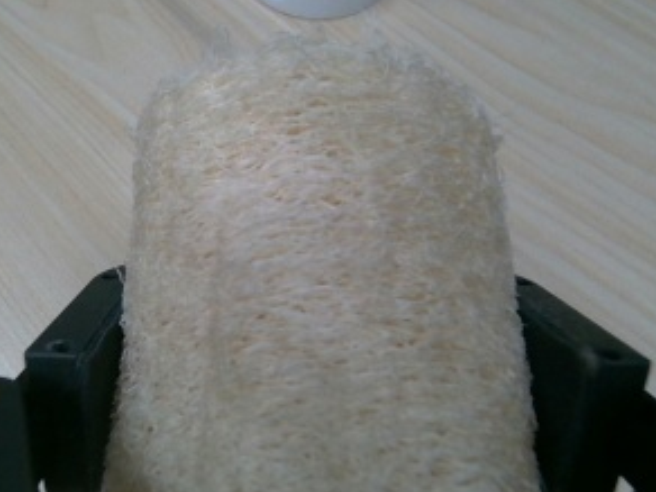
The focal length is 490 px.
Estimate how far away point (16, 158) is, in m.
0.178
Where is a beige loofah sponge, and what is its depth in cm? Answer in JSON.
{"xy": [324, 293], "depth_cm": 6.3}
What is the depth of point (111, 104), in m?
0.187
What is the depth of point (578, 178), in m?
0.173
